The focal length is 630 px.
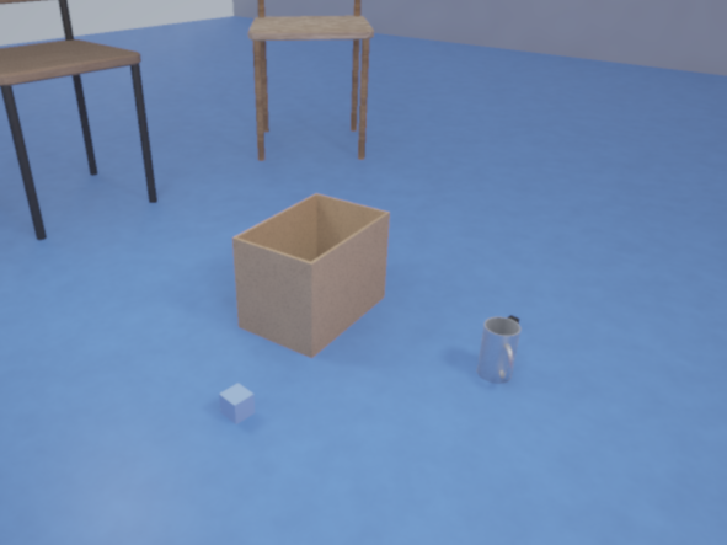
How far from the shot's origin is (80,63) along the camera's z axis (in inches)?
64.76

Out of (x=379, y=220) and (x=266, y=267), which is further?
(x=379, y=220)

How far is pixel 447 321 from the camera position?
143.4 cm

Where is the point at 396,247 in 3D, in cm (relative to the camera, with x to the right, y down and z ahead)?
(8.9, -6.7, 175.4)

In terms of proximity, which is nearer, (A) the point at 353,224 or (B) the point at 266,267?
(B) the point at 266,267

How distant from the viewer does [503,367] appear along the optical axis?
122.9cm

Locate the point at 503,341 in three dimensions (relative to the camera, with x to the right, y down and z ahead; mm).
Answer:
(258, 128, 1200)

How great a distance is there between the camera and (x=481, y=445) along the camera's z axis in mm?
1095

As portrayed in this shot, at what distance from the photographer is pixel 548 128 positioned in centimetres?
282.6

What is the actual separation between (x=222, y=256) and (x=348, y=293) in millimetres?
484

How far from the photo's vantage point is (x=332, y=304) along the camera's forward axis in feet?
4.266

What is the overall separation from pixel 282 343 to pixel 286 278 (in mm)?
163

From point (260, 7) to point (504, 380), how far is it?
1.871m

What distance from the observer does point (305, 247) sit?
151.4 cm

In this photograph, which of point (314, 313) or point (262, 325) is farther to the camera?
point (262, 325)

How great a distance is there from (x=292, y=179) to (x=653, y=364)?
4.312ft

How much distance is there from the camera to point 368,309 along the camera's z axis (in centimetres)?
145.7
